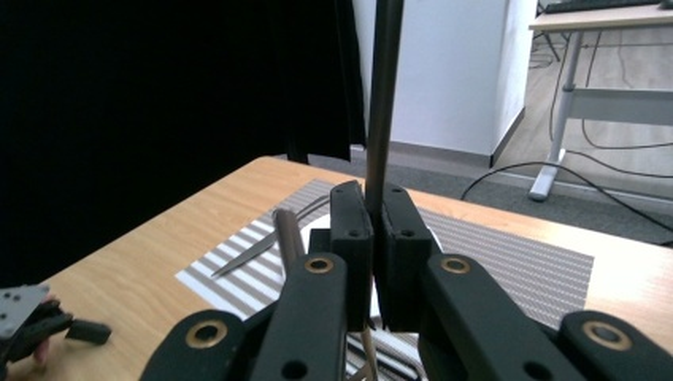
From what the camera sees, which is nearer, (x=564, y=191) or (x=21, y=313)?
(x=21, y=313)

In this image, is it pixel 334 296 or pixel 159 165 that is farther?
pixel 159 165

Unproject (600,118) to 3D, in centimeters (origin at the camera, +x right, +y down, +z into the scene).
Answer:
(119.6, -32.9, 153.7)

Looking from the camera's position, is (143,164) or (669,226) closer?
(143,164)

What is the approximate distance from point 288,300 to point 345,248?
0.02m

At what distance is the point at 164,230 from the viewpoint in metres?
0.58

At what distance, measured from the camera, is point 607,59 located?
2665 mm

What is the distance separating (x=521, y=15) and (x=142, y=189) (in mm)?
1837

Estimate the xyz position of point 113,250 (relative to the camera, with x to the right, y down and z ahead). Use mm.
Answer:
(-359, 95, 554)

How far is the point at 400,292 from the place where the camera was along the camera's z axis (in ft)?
0.26

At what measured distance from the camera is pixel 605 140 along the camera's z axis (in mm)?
1855

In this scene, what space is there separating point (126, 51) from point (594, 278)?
1.27 metres

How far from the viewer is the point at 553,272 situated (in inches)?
15.50

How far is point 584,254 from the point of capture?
0.41 metres

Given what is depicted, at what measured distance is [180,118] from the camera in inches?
48.90

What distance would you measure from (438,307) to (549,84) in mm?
3312

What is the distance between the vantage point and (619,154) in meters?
1.71

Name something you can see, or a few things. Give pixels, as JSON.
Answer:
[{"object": "dark slim utensil handle", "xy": [383, 102]}]
